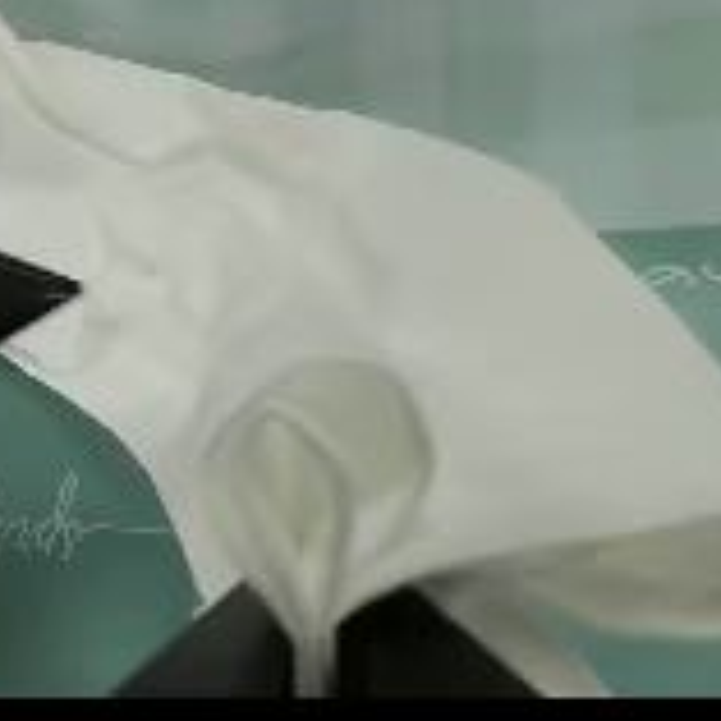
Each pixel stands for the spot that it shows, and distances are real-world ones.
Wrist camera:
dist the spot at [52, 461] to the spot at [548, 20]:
0.327 m
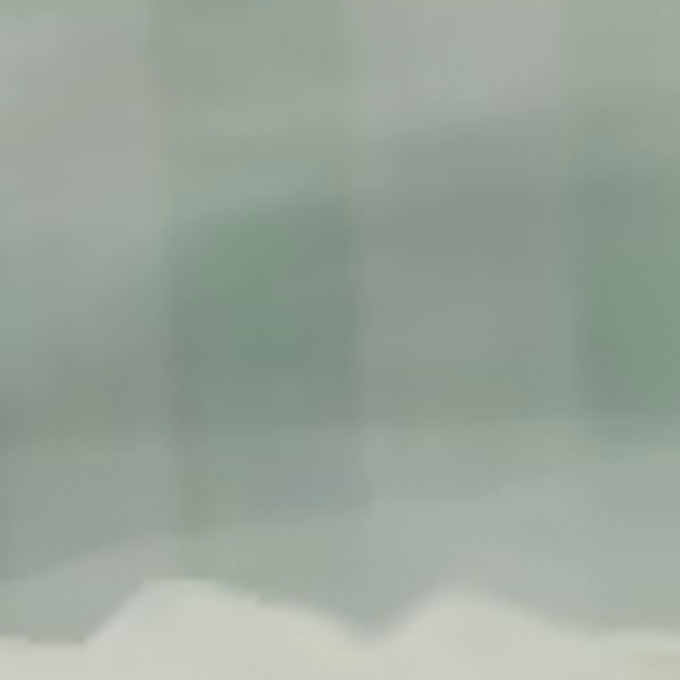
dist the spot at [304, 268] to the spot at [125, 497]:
0.060 m
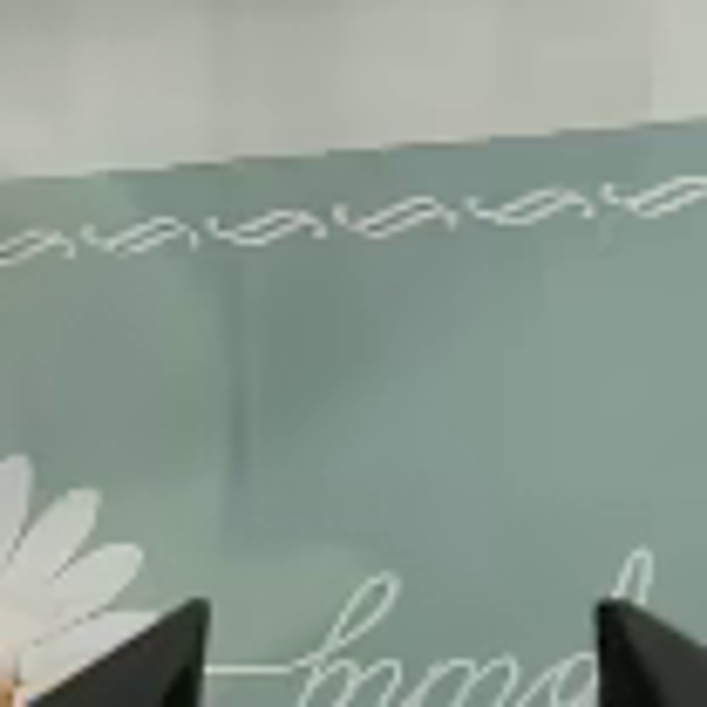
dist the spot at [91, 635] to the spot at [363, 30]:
0.181 m
